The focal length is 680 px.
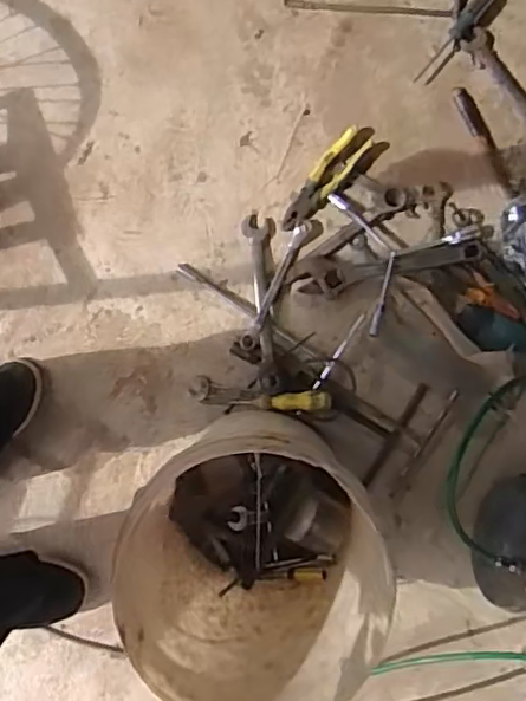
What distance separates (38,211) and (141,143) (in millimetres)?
198

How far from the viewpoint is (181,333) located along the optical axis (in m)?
1.09

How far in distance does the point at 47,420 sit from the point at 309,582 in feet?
1.56

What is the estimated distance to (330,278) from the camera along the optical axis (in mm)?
1079

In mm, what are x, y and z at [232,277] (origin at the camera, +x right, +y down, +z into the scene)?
(-49, -117, 1077)

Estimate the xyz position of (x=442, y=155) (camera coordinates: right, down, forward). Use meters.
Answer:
(0.293, -0.320, 1.119)

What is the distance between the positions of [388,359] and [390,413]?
0.09 meters

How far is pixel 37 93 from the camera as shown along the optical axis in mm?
1066

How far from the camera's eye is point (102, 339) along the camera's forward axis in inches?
42.94

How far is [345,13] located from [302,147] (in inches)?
9.65

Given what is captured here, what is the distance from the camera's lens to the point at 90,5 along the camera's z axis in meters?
1.09

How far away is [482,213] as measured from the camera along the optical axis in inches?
43.98

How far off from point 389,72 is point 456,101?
0.12 metres

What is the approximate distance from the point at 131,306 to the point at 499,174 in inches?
24.95

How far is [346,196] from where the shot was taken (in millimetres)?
1098

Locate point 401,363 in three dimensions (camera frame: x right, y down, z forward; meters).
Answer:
(0.215, 0.019, 1.088)

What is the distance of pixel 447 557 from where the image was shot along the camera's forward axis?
43.88 inches

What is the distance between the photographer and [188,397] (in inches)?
43.02
